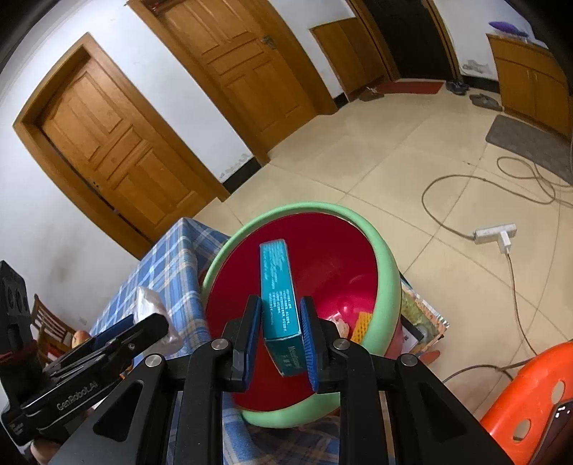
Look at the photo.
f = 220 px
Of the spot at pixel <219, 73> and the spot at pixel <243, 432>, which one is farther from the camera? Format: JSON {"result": "spot at pixel <219, 73>"}
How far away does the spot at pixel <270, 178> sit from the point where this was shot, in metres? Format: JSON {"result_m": 1.595}
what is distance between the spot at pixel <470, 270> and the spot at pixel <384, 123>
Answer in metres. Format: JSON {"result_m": 1.239}
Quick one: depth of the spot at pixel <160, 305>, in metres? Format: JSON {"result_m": 0.169}
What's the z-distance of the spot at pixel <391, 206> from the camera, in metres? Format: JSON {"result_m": 0.857}
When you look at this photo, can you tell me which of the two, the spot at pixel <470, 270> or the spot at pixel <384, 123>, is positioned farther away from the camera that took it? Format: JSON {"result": "spot at pixel <384, 123>"}
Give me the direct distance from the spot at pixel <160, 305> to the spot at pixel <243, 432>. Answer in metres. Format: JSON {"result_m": 0.127}
